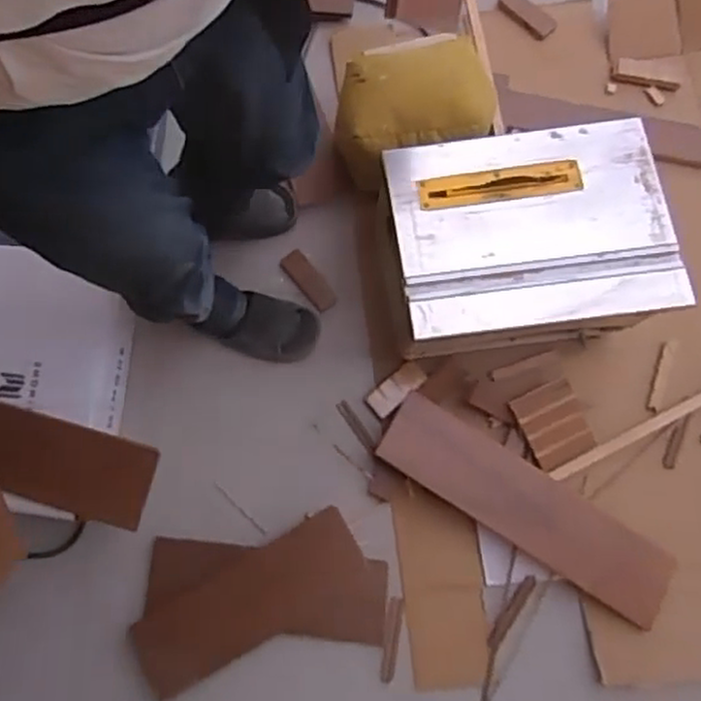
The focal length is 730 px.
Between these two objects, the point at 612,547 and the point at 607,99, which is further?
the point at 607,99

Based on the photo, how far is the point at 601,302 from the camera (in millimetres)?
1122

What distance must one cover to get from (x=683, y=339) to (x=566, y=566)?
46.1 cm

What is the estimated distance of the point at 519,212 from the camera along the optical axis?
112.0cm

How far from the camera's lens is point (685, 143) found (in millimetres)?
1483

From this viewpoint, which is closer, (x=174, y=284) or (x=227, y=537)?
(x=174, y=284)

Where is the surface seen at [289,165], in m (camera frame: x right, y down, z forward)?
(-0.079, -0.239, 0.903)

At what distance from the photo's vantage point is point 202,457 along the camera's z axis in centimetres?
135.1

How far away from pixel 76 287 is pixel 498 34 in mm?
1017

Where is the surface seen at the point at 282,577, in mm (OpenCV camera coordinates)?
(-124, 381, 1305)

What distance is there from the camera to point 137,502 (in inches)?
43.68

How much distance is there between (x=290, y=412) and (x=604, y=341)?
1.888 ft

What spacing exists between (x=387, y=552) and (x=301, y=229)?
0.594 metres

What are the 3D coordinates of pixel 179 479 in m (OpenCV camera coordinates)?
(-0.316, 0.229, 1.336)

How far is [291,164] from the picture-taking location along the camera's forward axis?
0.905m

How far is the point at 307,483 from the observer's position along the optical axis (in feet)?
4.409

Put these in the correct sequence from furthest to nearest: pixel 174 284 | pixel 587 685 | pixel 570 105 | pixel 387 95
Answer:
pixel 570 105, pixel 587 685, pixel 387 95, pixel 174 284

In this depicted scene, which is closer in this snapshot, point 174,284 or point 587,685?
point 174,284

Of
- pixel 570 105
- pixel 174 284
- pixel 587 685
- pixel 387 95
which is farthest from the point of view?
pixel 570 105

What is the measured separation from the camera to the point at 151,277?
76.2cm

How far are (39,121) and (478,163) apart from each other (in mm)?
765

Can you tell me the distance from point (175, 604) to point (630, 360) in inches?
35.43

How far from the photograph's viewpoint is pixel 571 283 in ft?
3.677
